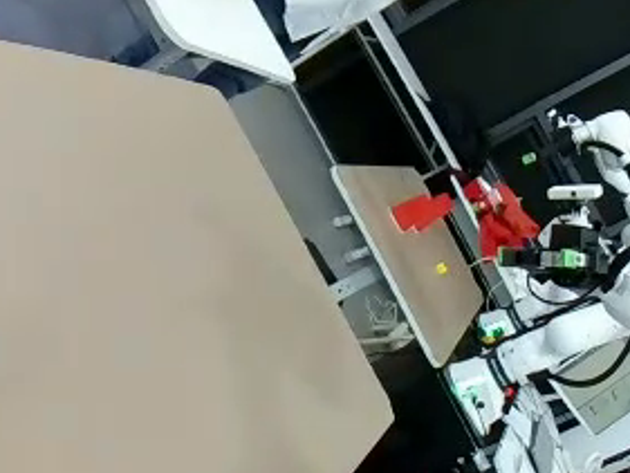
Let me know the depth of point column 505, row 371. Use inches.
Approximately 94.0 in.
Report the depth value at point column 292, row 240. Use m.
Approximately 1.215 m.
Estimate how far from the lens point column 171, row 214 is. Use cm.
Approximately 91.3 cm.
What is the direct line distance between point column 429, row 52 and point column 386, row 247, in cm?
Approximately 236.9 cm.
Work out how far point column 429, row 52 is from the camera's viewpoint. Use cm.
Approximately 443.5 cm.
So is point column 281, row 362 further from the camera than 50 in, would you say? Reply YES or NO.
NO.
